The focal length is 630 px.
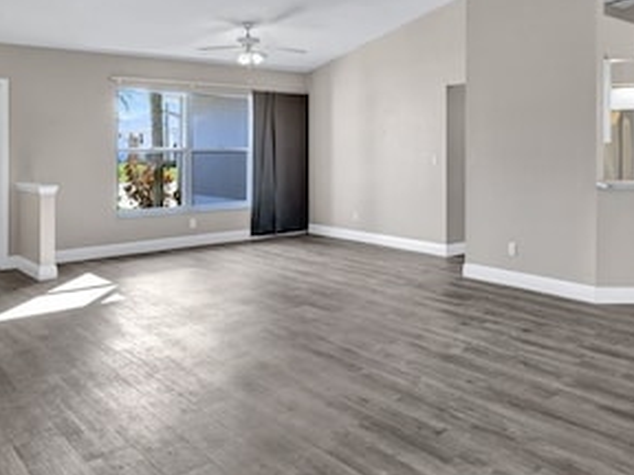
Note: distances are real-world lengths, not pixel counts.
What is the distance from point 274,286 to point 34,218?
2.80m

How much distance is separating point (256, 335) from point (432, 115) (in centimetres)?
408

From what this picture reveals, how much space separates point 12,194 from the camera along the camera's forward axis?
304 inches

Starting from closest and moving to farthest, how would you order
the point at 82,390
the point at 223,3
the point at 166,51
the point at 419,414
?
1. the point at 419,414
2. the point at 82,390
3. the point at 223,3
4. the point at 166,51

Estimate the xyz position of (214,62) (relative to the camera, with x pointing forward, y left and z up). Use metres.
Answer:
(8.93, 1.40, 2.50)

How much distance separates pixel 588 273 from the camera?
5.24 meters

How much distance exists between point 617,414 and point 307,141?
7418 mm

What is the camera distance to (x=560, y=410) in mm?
3237

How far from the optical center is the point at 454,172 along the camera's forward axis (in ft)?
25.2

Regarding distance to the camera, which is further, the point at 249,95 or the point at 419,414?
the point at 249,95

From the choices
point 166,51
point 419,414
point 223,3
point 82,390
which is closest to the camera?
point 419,414

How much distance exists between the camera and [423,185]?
793cm

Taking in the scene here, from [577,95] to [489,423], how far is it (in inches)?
128

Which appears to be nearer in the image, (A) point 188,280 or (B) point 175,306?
(B) point 175,306

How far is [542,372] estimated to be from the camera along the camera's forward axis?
12.3ft

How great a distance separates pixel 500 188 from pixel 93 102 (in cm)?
517

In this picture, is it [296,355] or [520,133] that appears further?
[520,133]

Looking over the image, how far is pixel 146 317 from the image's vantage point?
5465mm

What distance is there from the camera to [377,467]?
2.83 meters

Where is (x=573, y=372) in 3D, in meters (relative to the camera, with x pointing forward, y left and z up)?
(3.71, -1.56, -0.81)

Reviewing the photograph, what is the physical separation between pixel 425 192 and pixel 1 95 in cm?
501

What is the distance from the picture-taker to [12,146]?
7.66m

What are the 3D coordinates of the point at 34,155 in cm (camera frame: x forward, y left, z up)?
(784, 321, 102)
